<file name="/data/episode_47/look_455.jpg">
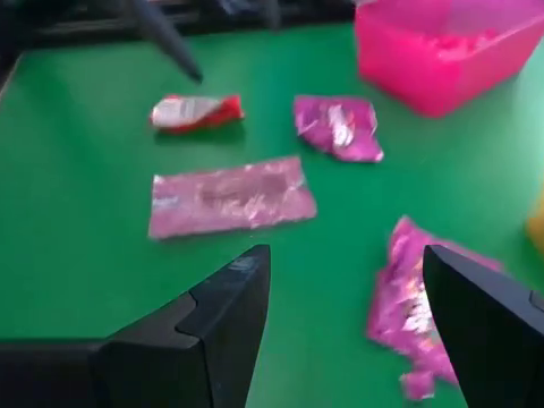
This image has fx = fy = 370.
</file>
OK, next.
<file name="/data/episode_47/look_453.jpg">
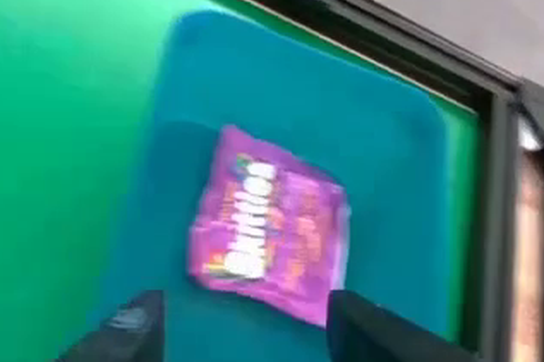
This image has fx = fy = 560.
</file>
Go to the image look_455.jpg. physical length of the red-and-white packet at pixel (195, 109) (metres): 0.076
